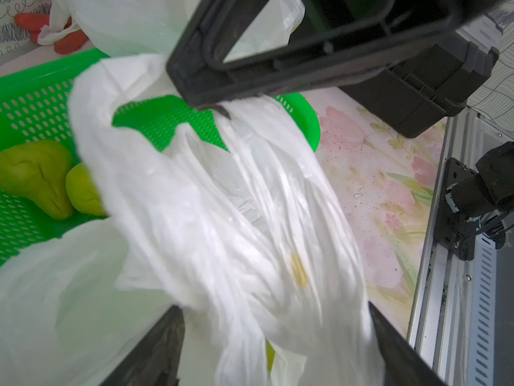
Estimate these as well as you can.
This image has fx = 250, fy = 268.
Can you tell how far the green basket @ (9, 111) is from the camera, in mm? Use a full sentence.
The z-distance from the camera to the green basket is 273 millimetres.
Please report the distance between the fingertips and the green pear @ (29, 169). Answer in mm. Tell me briefly.
Distance from the fingertips to the green pear @ (29, 169): 304 millimetres.
In the image seen by the wrist camera, must the arm shift upward or downward to aim at the green basket? Use a full sentence.
To face the green basket head-on, the arm should shift in its camera frame up.
How far do I shift left or right to line up with the green basket, in mm? Use a full sentence.
The off-center distance of the green basket from the gripper centerline is 288 millimetres to the left.
